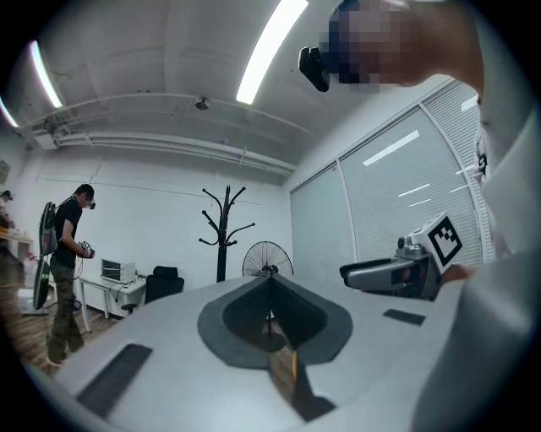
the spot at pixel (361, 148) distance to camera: 1.14 meters
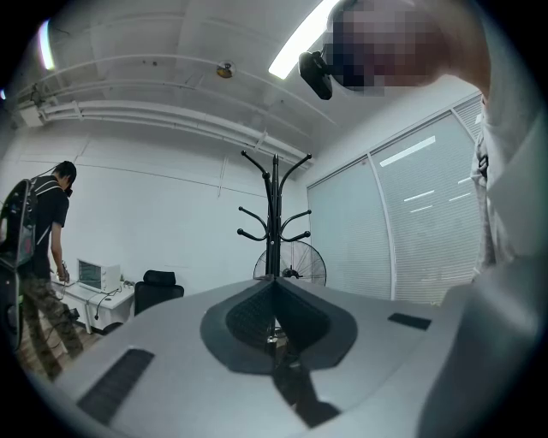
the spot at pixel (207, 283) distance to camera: 1.32 meters
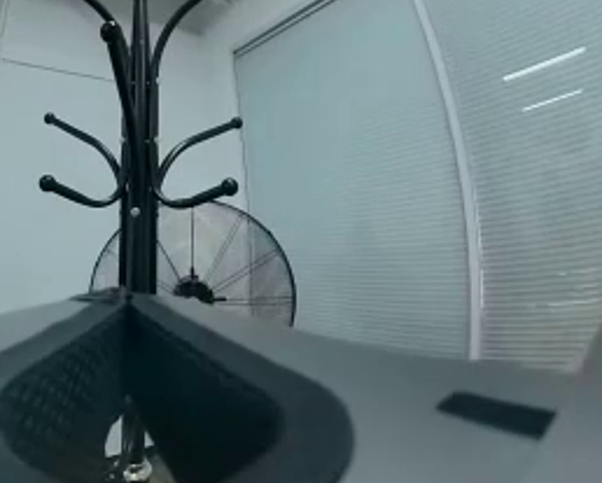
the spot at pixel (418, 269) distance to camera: 1.48 meters
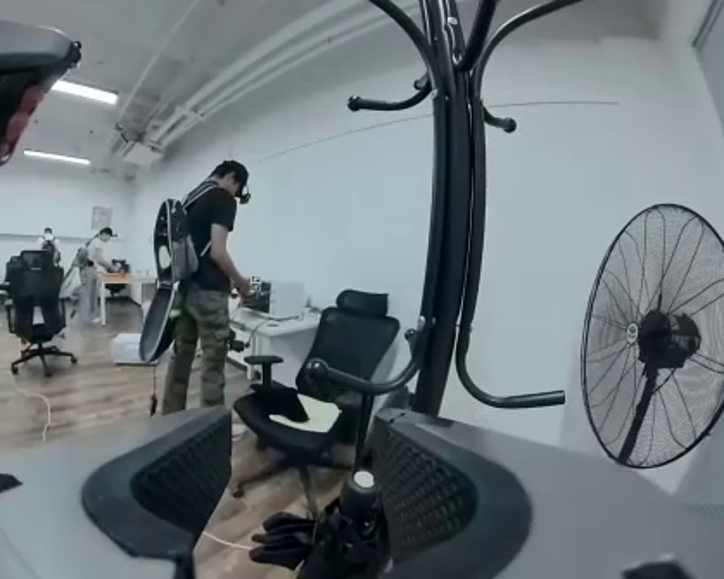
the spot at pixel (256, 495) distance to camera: 1.02 meters
